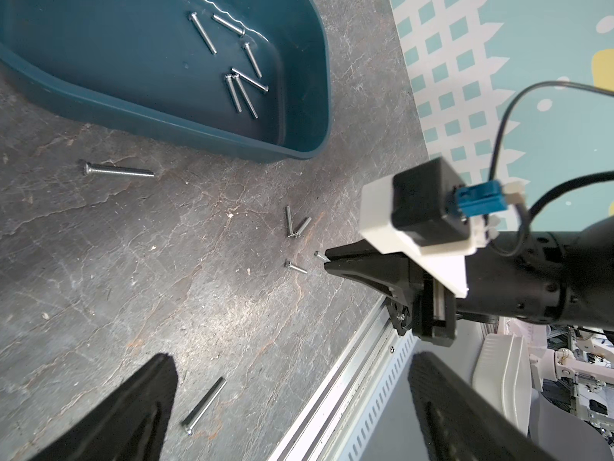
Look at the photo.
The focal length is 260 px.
As viewed from the wrist camera, by how much is the screw @ x=92, y=168 above or below the gripper's line? Answer: up: 0.041 m
Does the TCP fall short of the screw @ x=92, y=168 after 0.071 m along its heading? Answer: yes
Does the end effector need a leftward or rightward shift to align with the screw @ x=92, y=168? Answer: left
